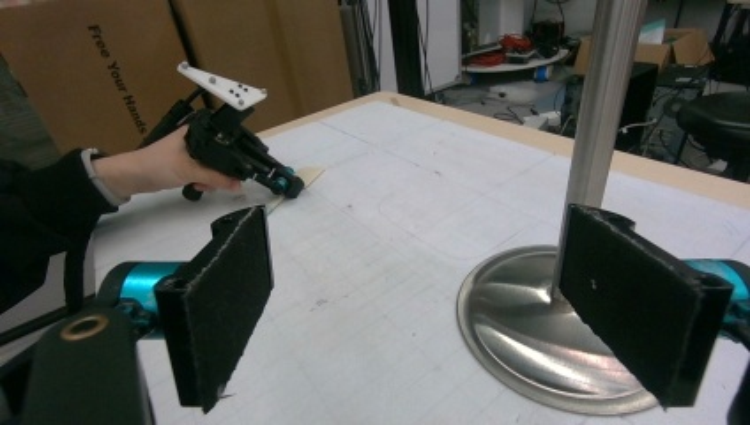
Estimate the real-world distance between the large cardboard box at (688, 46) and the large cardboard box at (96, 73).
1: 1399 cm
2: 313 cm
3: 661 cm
2
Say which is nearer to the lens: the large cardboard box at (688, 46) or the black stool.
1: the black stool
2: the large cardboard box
1
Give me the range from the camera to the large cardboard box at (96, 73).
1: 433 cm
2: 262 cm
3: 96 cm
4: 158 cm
4
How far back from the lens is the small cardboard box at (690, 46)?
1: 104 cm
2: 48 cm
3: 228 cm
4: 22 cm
3
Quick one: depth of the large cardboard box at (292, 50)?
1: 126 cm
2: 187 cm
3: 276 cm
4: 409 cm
2
